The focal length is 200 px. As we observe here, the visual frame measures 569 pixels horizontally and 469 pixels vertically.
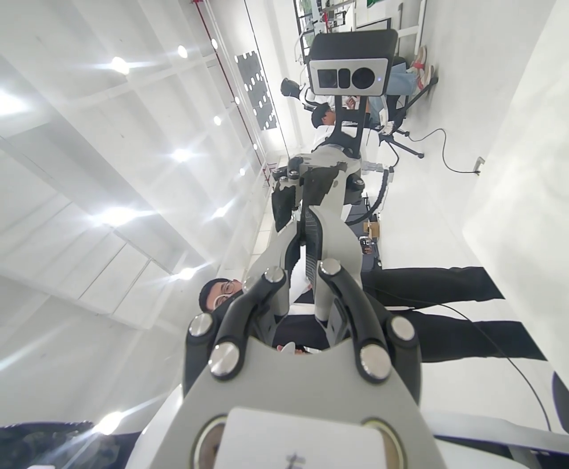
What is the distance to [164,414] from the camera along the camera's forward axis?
1.203 feet

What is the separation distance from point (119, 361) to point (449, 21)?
6.150 metres

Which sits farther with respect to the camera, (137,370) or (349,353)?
(137,370)

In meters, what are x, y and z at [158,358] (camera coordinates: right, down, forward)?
(-2.805, 2.731, 3.890)

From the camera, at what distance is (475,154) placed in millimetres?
1326

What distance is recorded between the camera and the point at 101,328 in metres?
3.390

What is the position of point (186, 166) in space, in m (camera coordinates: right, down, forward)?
(-2.496, -1.152, 4.282)

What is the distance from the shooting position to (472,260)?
146.2cm

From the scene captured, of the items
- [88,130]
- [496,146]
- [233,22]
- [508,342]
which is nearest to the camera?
[496,146]

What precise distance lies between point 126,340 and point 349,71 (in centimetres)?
534.3

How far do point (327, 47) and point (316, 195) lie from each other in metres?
0.113

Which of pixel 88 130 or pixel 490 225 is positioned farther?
pixel 88 130

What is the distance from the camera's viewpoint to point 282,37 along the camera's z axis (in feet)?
17.322

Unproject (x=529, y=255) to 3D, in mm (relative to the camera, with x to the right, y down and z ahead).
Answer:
(325, 52, 282)

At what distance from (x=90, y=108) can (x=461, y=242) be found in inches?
202.52

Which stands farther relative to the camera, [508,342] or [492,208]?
[508,342]

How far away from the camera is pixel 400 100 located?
6.483 feet

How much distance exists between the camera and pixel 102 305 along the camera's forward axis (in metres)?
3.372

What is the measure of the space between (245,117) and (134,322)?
19.033ft

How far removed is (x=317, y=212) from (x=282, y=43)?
7097 millimetres

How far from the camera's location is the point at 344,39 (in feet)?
0.489

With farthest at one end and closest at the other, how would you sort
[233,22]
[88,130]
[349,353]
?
[233,22], [88,130], [349,353]

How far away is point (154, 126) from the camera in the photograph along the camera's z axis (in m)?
3.842
